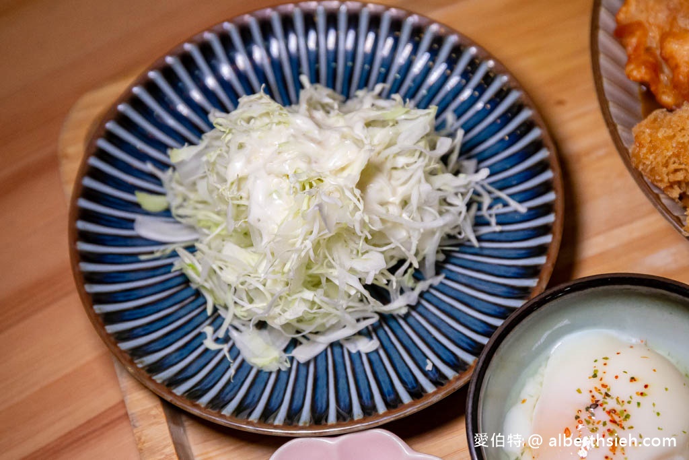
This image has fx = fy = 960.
I want to know how far pixel (615, 172) is from the camera. Use centimetres. Leave out the unit.
38.6
How far is the shredded cabbage seen at (316, 217) to pixel (519, 385) in centimetres? Leave out the unit.
9.3
How long would a straight line from pixel (639, 364) to pixel (243, 345) be in centimetres? Leave out the unit.
14.1
what is distance of the shredded cabbage to the camera
Use centimetres. Leave out the unit.
34.8
Estimate the distance between the camera and pixel (519, 385). Use centimetres. Leave out the unit.
32.5
Could you estimate how far pixel (243, 345) is from the camera in centimetres? Leave out the unit.
35.6
